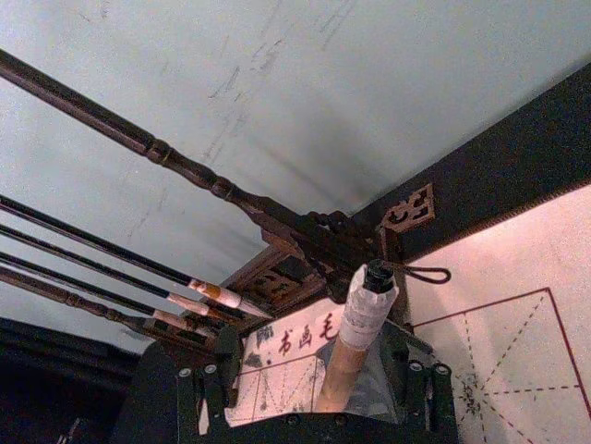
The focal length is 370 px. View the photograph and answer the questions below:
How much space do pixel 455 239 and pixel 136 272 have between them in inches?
19.84

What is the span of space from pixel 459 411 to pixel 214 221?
32.9 cm

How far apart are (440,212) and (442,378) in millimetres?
181

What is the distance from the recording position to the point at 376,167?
0.35 m

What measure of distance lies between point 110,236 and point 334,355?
458 mm

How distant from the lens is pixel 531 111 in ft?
0.85

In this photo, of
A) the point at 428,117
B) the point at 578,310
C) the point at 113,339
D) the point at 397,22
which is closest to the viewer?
the point at 578,310

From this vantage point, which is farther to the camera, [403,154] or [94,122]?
[403,154]

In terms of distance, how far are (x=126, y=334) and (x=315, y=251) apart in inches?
31.12

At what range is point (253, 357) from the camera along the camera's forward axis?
1.418 feet

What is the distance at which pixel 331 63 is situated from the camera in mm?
268

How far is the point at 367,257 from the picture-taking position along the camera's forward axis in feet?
0.89

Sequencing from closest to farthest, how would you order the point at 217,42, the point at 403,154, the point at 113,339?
1. the point at 217,42
2. the point at 403,154
3. the point at 113,339

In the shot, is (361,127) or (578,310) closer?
(578,310)

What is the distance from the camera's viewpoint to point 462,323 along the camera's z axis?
9.02 inches

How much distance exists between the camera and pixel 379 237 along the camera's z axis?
301 mm

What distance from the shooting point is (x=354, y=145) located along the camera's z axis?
328mm

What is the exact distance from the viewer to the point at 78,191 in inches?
17.01

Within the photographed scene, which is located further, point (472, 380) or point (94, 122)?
point (472, 380)

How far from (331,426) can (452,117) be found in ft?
0.87

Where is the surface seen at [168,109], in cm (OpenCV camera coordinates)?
(-11.0, -9.9, 31.9)

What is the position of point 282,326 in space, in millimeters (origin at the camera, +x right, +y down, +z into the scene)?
(-13, 116, 408)

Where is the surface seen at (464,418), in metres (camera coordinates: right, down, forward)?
(0.096, 0.110, 0.203)
